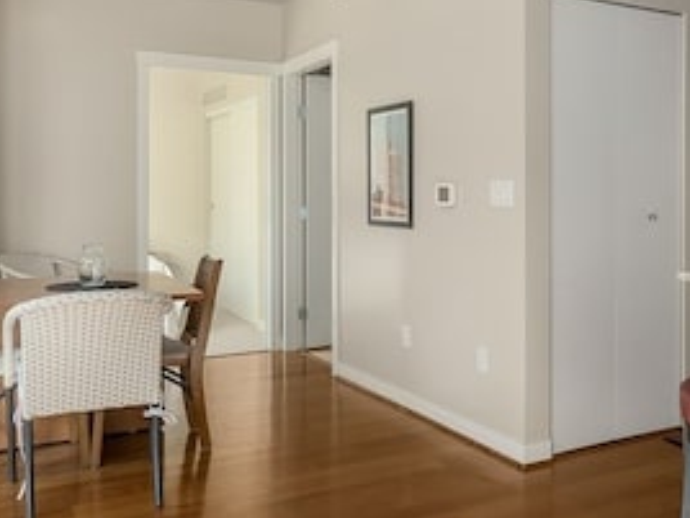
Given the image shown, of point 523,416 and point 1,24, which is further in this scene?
point 1,24

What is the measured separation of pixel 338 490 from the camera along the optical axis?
3258mm

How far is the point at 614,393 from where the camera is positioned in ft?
12.1

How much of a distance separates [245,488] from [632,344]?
6.27 feet

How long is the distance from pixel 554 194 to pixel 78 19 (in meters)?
3.49

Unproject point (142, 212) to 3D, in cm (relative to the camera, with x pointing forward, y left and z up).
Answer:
(547, 133, 33)

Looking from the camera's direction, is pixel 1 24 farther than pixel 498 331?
Yes

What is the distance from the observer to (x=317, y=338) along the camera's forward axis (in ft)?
20.2

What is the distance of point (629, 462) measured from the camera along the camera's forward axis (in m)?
3.44

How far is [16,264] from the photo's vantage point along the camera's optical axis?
501 cm

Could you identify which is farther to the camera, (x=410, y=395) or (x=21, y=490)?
(x=410, y=395)

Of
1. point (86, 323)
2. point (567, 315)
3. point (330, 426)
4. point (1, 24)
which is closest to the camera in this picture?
point (86, 323)

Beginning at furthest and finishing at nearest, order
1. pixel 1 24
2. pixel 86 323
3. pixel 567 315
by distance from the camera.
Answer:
pixel 1 24, pixel 567 315, pixel 86 323

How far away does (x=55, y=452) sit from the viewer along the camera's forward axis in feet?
12.8

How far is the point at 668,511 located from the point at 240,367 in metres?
3.29

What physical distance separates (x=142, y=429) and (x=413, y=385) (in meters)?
1.42

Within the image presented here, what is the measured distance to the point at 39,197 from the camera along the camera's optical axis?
17.2ft

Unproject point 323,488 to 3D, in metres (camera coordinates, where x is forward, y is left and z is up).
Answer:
(3.29, 0.07, -0.93)

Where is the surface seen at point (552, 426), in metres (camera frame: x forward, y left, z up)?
(3.52, -0.96, -0.76)

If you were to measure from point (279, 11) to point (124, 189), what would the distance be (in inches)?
68.6

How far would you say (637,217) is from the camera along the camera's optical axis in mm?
3666

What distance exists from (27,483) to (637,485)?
2321mm

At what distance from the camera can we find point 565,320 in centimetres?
352
